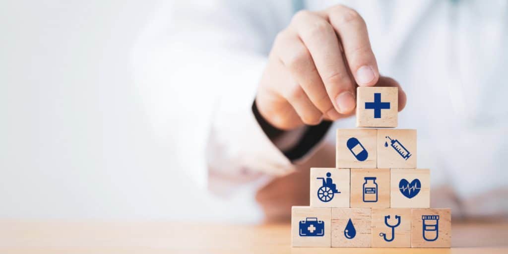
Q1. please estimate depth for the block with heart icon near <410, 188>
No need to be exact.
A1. 54 cm

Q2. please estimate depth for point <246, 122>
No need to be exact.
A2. 68 cm

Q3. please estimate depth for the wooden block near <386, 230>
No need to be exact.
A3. 53 cm

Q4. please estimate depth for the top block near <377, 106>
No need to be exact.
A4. 53 cm

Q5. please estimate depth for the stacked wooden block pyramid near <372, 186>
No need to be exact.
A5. 54 cm

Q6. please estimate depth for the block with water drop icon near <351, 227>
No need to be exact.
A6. 54 cm

